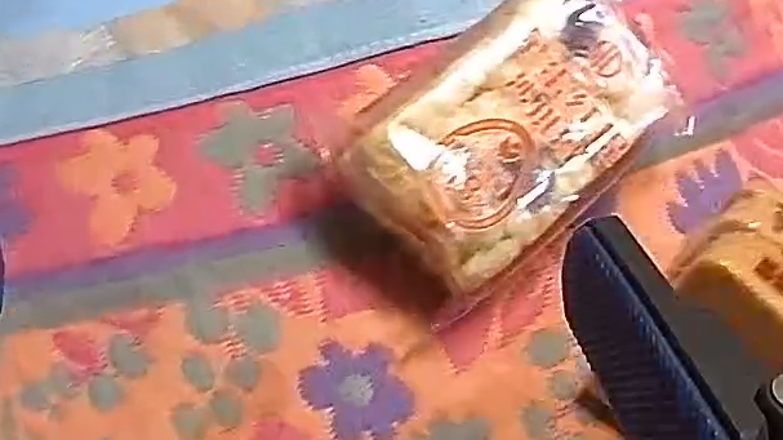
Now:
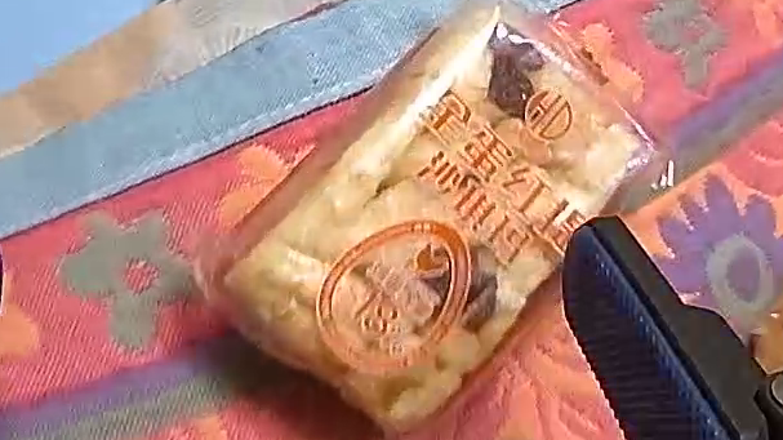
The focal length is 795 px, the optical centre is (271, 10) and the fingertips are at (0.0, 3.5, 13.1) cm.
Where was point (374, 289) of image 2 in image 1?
[465, 165]
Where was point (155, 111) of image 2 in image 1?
[285, 32]
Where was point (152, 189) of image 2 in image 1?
[284, 88]
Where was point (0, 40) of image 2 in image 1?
out of view
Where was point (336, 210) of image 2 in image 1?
[440, 105]
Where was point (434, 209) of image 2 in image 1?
[514, 113]
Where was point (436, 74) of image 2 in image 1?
[526, 14]
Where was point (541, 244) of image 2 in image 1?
[589, 153]
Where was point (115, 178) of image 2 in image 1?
[251, 77]
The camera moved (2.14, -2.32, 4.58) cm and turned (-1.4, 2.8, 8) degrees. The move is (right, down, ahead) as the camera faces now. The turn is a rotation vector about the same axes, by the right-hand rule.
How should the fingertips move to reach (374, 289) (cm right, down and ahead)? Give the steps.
Match in image 1: (465, 165)
Lens distortion: small
Corrected for the turn = (465, 165) rotated by (1.4, -2.8, -8) degrees = (442, 118)
Shift in y = 118 − 289 = -171 px
Pixels from centre = 118 − 10 = 108 px
Depth = (focal length × move down − pixels from centre × move ahead) ÷ shift = (795 × (-2.32) − 108 × 4.58) ÷ (-171) = (-1844.4 − 494.64) ÷ (-171) = -2339.04 ÷ (-171) = 13.7 cm
Right of the camera ≈ 1.9 cm
Down from the camera ≈ 5.0 cm
Offset = (right, down, depth) − fingertips = (1.9, 5.0, 13.7) − (0.0, 3.5, 13.1) = (1.9, 1.5, 0.6) cm
Is that point where the fingertips would close? maybe
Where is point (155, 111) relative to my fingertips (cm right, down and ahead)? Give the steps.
Match in image 1: (285, 32)
Lens distortion: small
Corrected for the turn = (285, 32) rotated by (1.4, -2.8, -8) degrees = (248, 13)
Shift in y = 13 − 111 = -98 px
Pixels from centre = 13 − 10 = 3 px
Depth = (focal length × move down − pixels from centre × move ahead) ÷ shift = (795 × (-2.32) − 3 × 4.58) ÷ (-98) = (-1844.4 − 13.74) ÷ (-98) = -1858.14 ÷ (-98) = 19.0 cm
Right of the camera = (x − centre x) × depth ÷ focal length = (155 − 271) × 19.0 ÷ 795 = -2.8 cm
Down from the camera = (y − centre y) × depth ÷ focal length = (111 − 10) × 19.0 ÷ 795 = 2.4 cm
Offset = (right, down, depth) − fingertips = (-2.8, 2.4, 19.0) − (0.0, 3.5, 13.1) = (-2.8, -1.1, 5.9) cm
Is that point where the fingertips would close? no
